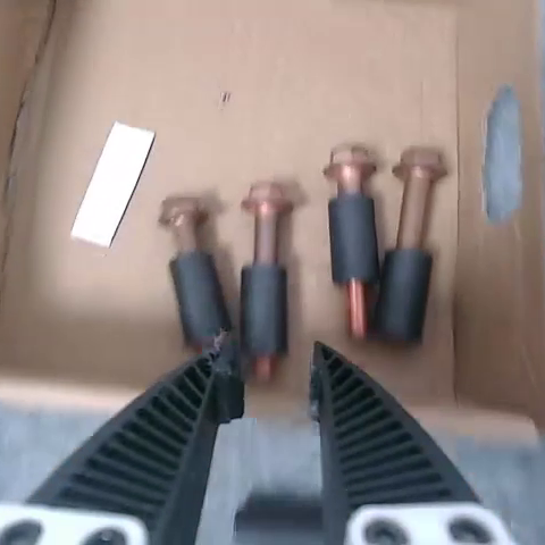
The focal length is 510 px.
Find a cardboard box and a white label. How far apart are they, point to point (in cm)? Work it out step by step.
Cardboard box: pixel (253, 68), depth ≈ 22.5 cm
White label: pixel (114, 183), depth ≈ 21.4 cm
Gap in the image plane ≈ 7.8 cm
Depth gap = 22.5 - 21.4 = 1.1 cm
Distance = √(gap in the image plane² + depth gap²) = √(7.8² + 1.1²) = 7.9 cm
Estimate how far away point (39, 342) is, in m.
0.20
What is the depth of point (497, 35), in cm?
18.2
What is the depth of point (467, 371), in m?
0.18
